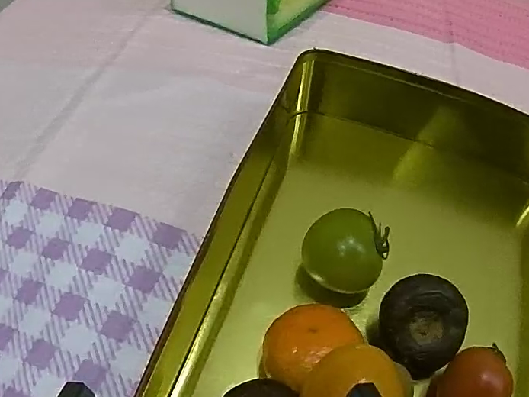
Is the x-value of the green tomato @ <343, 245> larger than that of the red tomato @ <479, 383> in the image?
no
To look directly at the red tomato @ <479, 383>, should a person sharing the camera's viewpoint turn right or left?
right
